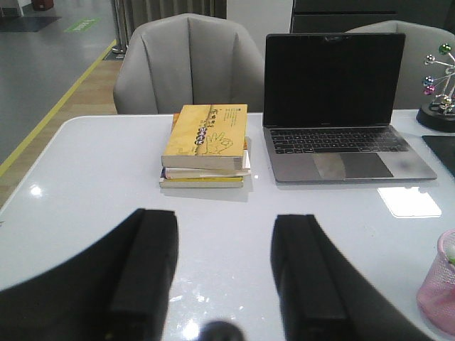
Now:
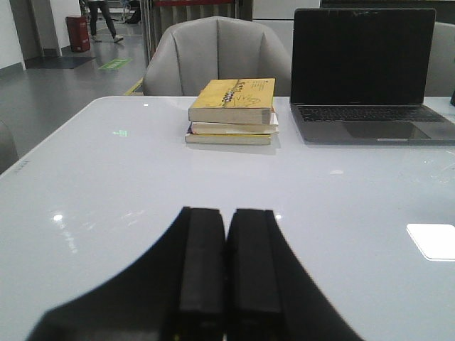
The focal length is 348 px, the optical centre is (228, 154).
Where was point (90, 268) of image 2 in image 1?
out of view
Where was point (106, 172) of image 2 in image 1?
[82, 234]
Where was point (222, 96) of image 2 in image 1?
[195, 134]
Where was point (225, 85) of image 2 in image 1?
[198, 115]
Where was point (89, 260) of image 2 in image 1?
out of view
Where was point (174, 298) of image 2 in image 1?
on the gripper
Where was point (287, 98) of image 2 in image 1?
[260, 116]
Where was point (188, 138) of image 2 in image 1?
[162, 183]
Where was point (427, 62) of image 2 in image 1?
[396, 85]
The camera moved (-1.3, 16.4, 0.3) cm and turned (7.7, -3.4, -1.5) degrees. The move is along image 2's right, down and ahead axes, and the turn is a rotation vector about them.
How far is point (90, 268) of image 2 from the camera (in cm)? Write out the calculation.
In image 1: out of view, so can't triangulate
Estimated depth ≈ 35.0 cm
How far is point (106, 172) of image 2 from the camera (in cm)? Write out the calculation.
In image 1: (82, 234)
Lens distortion: small
Without the rotation = (82, 234) rotated by (-7.7, 3.4, 1.5) degrees = (98, 279)
Parallax in y = 279 − 172 = 107 px
Pixels from centre = 279 − 154 = 125 px
Depth = (focal length × move down − pixels from centre × move ahead) ÷ parallax = (348 × 16.4 − 125 × 0.3) ÷ 107 = (5707.2 − 37.5) ÷ 107 = 5669.7 ÷ 107 = 53.0 cm
